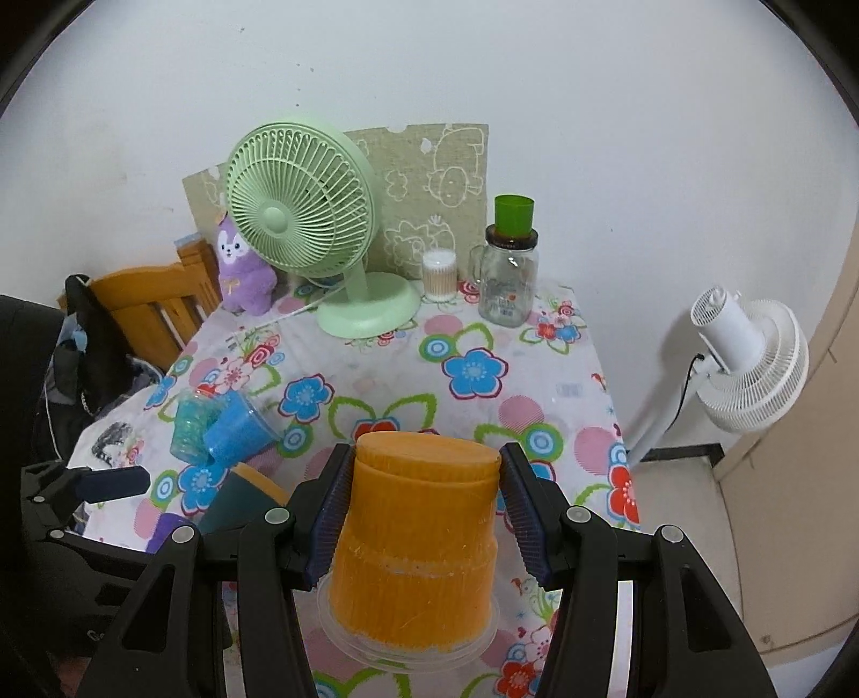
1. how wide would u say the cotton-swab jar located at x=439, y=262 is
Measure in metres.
0.055 metres
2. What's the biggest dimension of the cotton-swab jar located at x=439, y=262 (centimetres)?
8.9 centimetres
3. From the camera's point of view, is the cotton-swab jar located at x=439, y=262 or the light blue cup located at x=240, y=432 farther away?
the cotton-swab jar
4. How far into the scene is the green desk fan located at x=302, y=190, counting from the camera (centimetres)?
28.9 centimetres
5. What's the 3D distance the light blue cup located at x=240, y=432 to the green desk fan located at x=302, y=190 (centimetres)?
26.5 centimetres
